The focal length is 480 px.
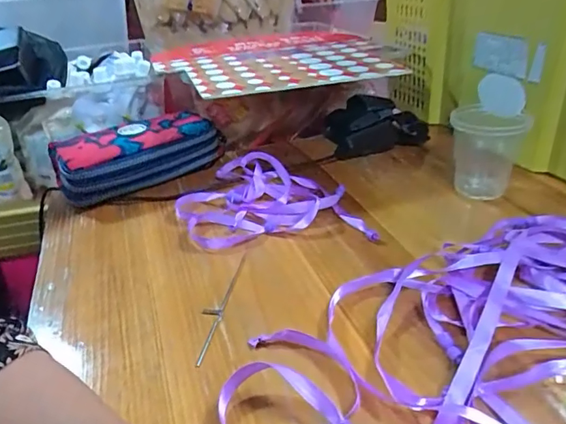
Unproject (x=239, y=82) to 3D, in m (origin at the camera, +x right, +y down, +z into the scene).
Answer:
(-0.046, -0.136, 0.499)

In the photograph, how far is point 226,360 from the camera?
301 mm

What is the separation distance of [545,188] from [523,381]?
277mm

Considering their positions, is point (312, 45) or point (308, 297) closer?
point (308, 297)

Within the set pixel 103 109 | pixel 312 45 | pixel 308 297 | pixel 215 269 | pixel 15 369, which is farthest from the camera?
pixel 312 45

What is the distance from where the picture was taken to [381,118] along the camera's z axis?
600mm

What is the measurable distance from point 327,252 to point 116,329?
18.1 cm

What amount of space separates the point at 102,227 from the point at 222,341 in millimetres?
208

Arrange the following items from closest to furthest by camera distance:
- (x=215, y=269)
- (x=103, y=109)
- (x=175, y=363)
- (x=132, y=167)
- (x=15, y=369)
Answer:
(x=15, y=369) < (x=175, y=363) < (x=215, y=269) < (x=132, y=167) < (x=103, y=109)

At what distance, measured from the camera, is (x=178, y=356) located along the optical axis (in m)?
0.30

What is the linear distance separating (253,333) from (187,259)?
110 millimetres

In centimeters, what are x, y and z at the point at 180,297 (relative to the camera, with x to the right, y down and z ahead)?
(-7.8, 6.6, 35.6)

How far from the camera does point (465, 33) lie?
69.9cm

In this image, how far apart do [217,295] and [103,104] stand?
0.35m

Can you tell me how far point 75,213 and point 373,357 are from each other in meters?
0.34

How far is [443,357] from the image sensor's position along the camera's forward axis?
30.1 centimetres

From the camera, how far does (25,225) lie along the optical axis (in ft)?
1.82

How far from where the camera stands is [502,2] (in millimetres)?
637

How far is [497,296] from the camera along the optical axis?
0.33 meters

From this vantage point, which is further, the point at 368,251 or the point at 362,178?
the point at 362,178

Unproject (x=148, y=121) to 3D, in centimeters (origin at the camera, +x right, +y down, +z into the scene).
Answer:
(-16.4, -11.0, 56.5)

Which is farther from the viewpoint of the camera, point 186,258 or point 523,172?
point 523,172

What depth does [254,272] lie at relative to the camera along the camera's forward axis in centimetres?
38.3
